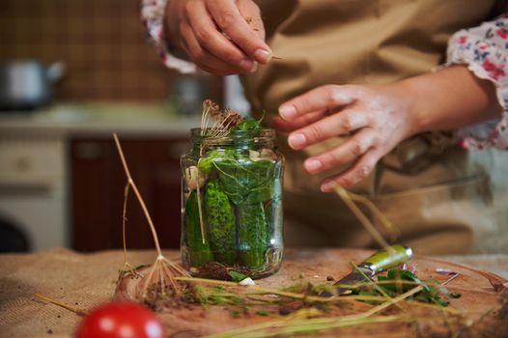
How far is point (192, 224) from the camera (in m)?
0.810
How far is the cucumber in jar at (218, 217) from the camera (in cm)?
78.4
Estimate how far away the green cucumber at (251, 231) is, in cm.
79.2
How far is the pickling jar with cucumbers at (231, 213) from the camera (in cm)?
79.2
